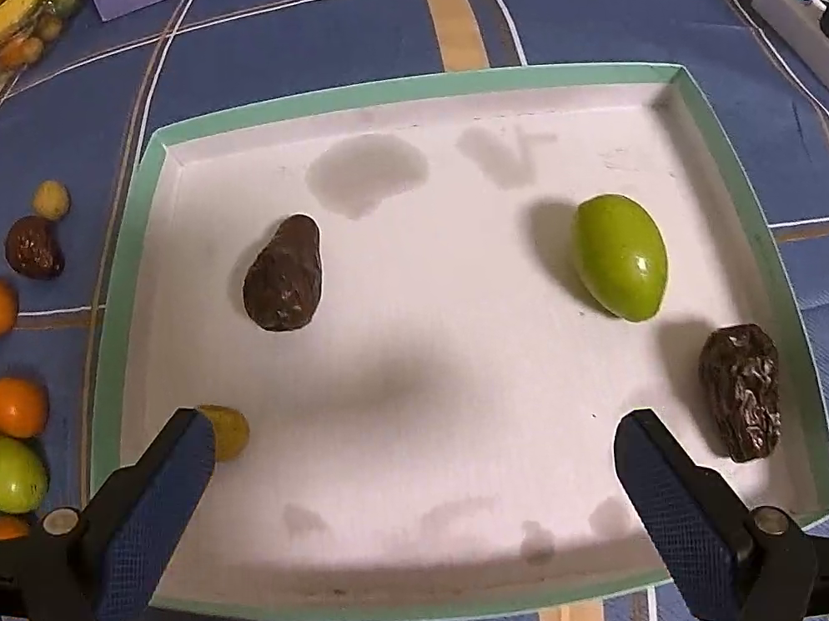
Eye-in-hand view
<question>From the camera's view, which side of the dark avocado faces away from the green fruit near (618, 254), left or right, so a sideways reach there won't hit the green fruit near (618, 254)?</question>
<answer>left</answer>
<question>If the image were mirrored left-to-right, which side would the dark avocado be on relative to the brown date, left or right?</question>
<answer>right</answer>
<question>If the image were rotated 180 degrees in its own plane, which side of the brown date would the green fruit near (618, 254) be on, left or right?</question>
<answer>right</answer>
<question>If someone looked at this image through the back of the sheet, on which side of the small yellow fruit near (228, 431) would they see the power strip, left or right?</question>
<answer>left</answer>
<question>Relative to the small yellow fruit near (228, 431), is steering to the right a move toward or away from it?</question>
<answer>away from</answer>
